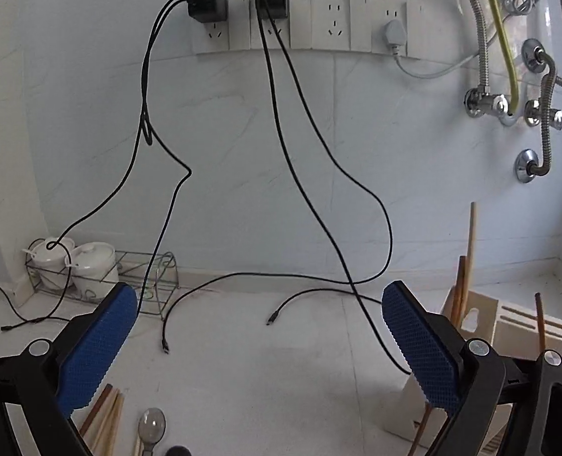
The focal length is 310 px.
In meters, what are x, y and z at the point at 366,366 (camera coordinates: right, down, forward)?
(0.119, 0.193, 0.383)

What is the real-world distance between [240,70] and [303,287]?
0.37 metres

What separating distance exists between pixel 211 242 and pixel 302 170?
20.0 centimetres

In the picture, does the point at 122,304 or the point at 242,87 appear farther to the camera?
the point at 242,87

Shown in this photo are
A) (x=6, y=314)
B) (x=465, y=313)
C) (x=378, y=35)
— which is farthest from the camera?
(x=6, y=314)

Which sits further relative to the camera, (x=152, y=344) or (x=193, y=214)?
(x=193, y=214)

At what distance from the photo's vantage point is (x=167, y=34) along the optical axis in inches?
14.66

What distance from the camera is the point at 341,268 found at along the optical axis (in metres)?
0.53

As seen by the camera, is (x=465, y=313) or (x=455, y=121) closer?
(x=465, y=313)

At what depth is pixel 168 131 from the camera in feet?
1.45

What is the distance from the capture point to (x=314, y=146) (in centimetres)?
44.4

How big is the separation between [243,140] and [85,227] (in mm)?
367

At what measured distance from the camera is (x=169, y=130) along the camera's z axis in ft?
1.44

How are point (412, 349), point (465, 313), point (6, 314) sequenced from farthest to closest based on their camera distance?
point (6, 314) > point (465, 313) > point (412, 349)

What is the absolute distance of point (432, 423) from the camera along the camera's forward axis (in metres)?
0.24

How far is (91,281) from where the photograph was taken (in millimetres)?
443

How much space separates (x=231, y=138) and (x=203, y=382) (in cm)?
34.9

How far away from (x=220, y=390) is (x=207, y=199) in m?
0.29

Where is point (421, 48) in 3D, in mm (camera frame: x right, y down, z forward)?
(214, -257, 362)

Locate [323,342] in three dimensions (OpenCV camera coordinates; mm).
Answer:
(65, 170, 431)

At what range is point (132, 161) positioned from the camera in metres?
0.46

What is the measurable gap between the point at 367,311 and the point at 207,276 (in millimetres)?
286

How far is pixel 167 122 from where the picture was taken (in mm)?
434
